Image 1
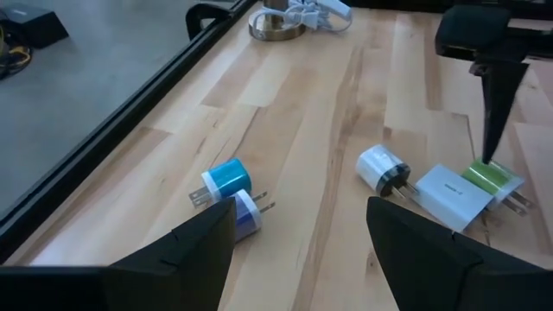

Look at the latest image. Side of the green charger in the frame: right.
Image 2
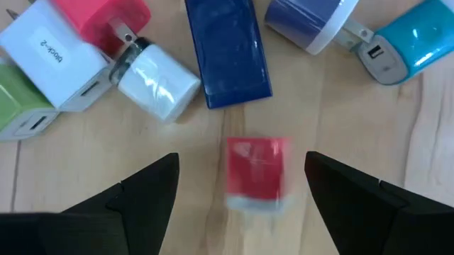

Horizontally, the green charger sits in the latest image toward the left.
